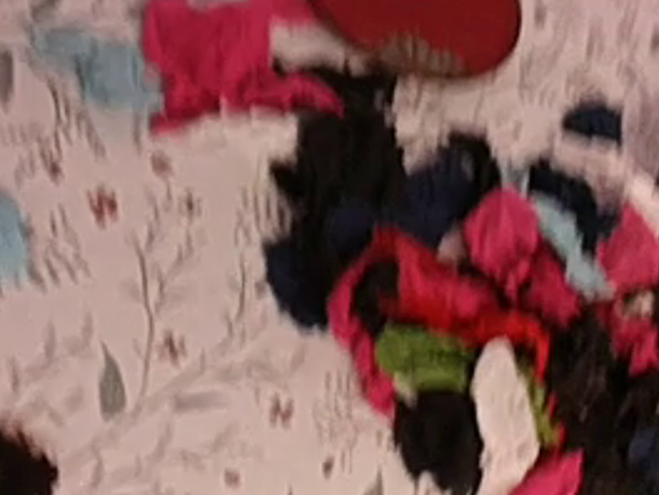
<question>Which is farther out, point (123, 473) or point (353, 73)?</question>
<answer>point (353, 73)</answer>
<question>What is the distance between the camera and point (343, 453)? Roughly is fine.</question>
<answer>42 cm</answer>
<question>Camera-wise, point (295, 21) or the table at (220, 433), which is closer?</question>
<answer>the table at (220, 433)</answer>
